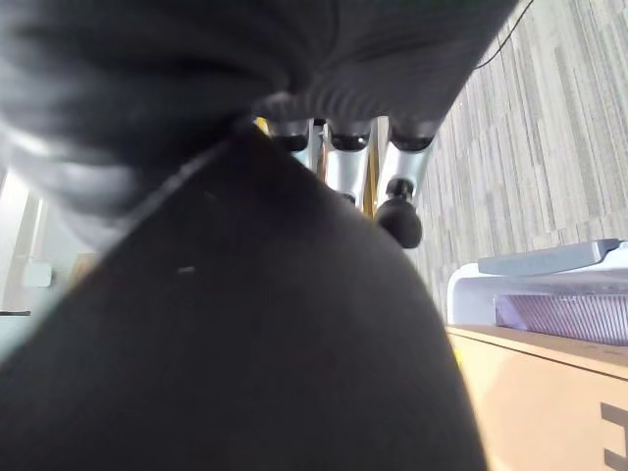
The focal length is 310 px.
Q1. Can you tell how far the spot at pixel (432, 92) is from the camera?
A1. 9.1 cm

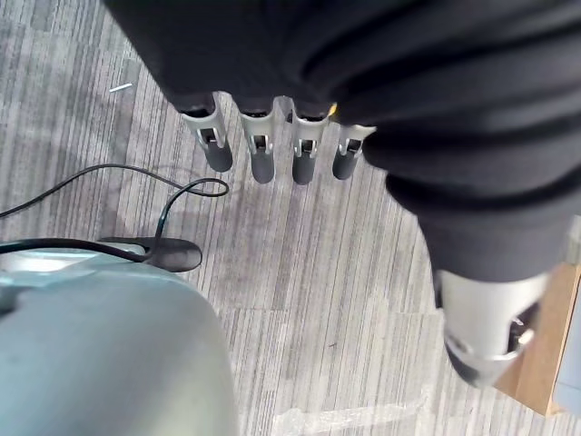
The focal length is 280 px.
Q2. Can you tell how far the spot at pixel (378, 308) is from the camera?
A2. 75.9 cm

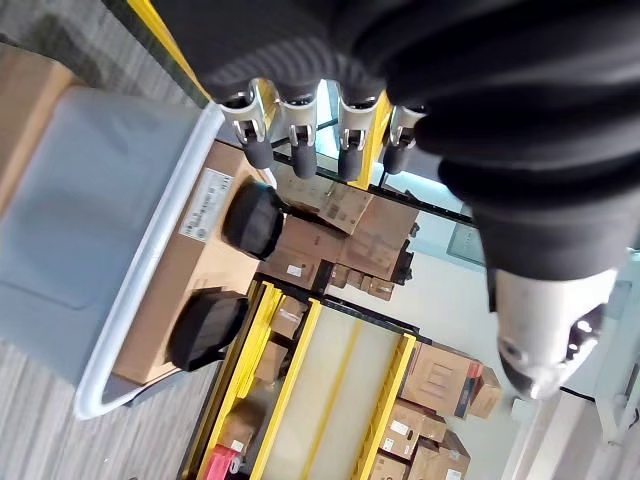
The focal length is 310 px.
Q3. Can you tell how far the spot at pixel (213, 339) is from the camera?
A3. 61.3 cm

